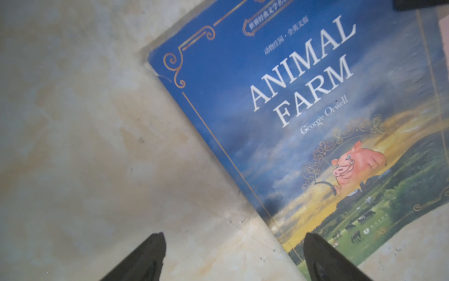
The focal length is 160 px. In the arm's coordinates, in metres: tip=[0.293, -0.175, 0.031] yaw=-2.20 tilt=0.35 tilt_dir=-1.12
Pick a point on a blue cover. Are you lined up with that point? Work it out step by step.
Blue cover: pixel (307, 87)
Going straight down, the gripper lands at: (222, 213)
Offset right in the image ≈ 0.056 m
Offset up in the image ≈ 0.081 m
Image right, in the arm's axes = (cos(yaw), sin(yaw)) = (cos(-2.20), sin(-2.20)) = (-0.589, -0.808)
Image up, in the arm's axes = (-sin(yaw), cos(yaw)) = (0.808, -0.589)
Move = offset right * image right + offset up * image up = 0.056 * (-0.589, -0.808) + 0.081 * (0.808, -0.589) = (0.032, -0.093) m
Target = tip + move = (0.293, -0.175) + (0.032, -0.093) = (0.325, -0.268) m
Length of the move = sqrt(0.032^2 + (-0.093)^2) = 0.098 m
Lined up (within 0.02 m)? 0.098 >= 0.02, so no
